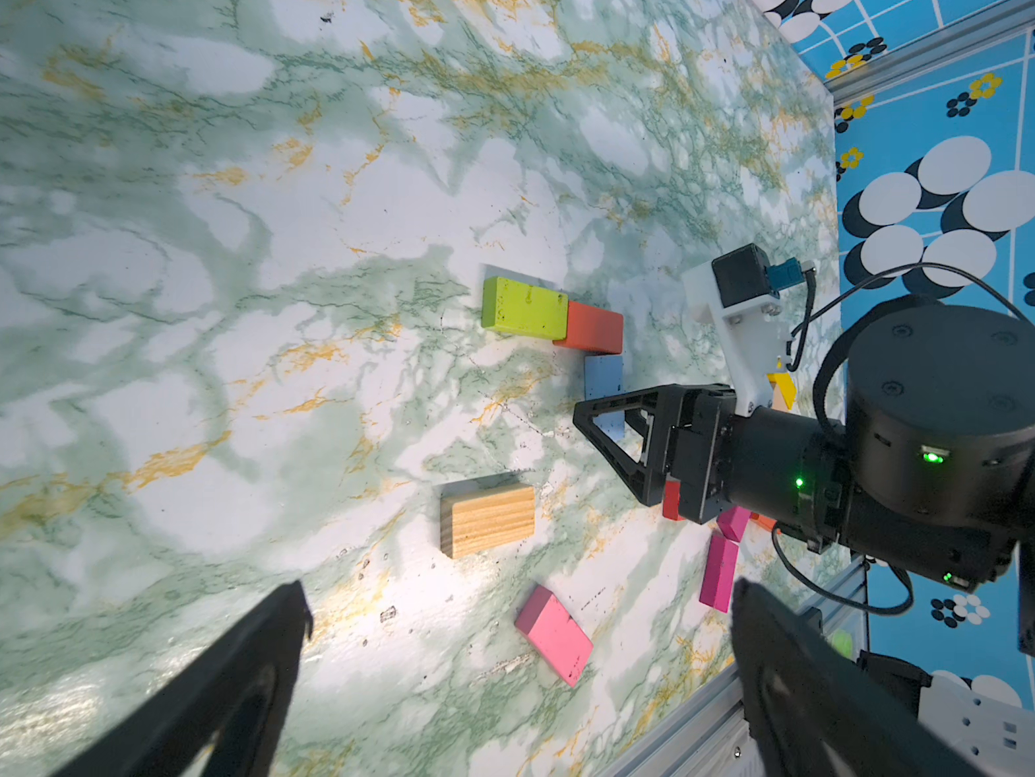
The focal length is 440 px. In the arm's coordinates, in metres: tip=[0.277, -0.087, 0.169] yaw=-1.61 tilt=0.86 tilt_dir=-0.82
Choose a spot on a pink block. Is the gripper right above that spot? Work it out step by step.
Pink block: at (544, 621)
Where the gripper would land: (307, 493)
Error right in the image ≈ 0.143 m
Error up in the image ≈ -0.090 m
Image right, in the arm's axes = (cos(yaw), sin(yaw)) = (cos(-1.61), sin(-1.61)) = (-0.039, -0.999)
Image up, in the arm's axes = (-sin(yaw), cos(yaw)) = (0.999, -0.039)
Move = error right × image right + error up × image up = 0.143 × (-0.039, -0.999) + (-0.090) × (0.999, -0.039) = (-0.095, -0.139) m
Goal = tip + move = (0.277, -0.087) + (-0.095, -0.139) = (0.182, -0.226) m
Length of the move = √((-0.095)² + (-0.139)²) = 0.168 m
Lined up (within 0.02 m)? 0.168 ≥ 0.02, so no
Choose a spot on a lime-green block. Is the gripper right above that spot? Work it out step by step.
Lime-green block: at (526, 310)
Where the gripper would land: (307, 493)
Error right in the image ≈ 0.122 m
Error up in the image ≈ 0.096 m
Image right, in the arm's axes = (cos(yaw), sin(yaw)) = (cos(-1.61), sin(-1.61)) = (-0.039, -0.999)
Image up, in the arm's axes = (-sin(yaw), cos(yaw)) = (0.999, -0.039)
Move = error right × image right + error up × image up = 0.122 × (-0.039, -0.999) + 0.096 × (0.999, -0.039) = (0.091, -0.126) m
Goal = tip + move = (0.277, -0.087) + (0.091, -0.126) = (0.368, -0.213) m
Length of the move = √(0.091² + (-0.126)²) = 0.155 m
Lined up (within 0.02 m)? 0.155 ≥ 0.02, so no
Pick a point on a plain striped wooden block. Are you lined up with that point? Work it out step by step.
Plain striped wooden block: at (487, 519)
Where the gripper would land: (307, 493)
Error right in the image ≈ 0.097 m
Error up in the image ≈ -0.023 m
Image right, in the arm's axes = (cos(yaw), sin(yaw)) = (cos(-1.61), sin(-1.61)) = (-0.039, -0.999)
Image up, in the arm's axes = (-sin(yaw), cos(yaw)) = (0.999, -0.039)
Move = error right × image right + error up × image up = 0.097 × (-0.039, -0.999) + (-0.023) × (0.999, -0.039) = (-0.027, -0.096) m
Goal = tip + move = (0.277, -0.087) + (-0.027, -0.096) = (0.250, -0.183) m
Length of the move = √((-0.027)² + (-0.096)²) = 0.100 m
Lined up (within 0.02 m)? 0.100 ≥ 0.02, so no
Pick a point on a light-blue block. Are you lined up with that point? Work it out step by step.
Light-blue block: at (601, 366)
Where the gripper would land: (307, 493)
Error right in the image ≈ 0.196 m
Error up in the image ≈ 0.066 m
Image right, in the arm's axes = (cos(yaw), sin(yaw)) = (cos(-1.61), sin(-1.61)) = (-0.039, -0.999)
Image up, in the arm's axes = (-sin(yaw), cos(yaw)) = (0.999, -0.039)
Move = error right × image right + error up × image up = 0.196 × (-0.039, -0.999) + 0.066 × (0.999, -0.039) = (0.058, -0.198) m
Goal = tip + move = (0.277, -0.087) + (0.058, -0.198) = (0.335, -0.285) m
Length of the move = √(0.058² + (-0.198)²) = 0.206 m
Lined up (within 0.02 m)? 0.206 ≥ 0.02, so no
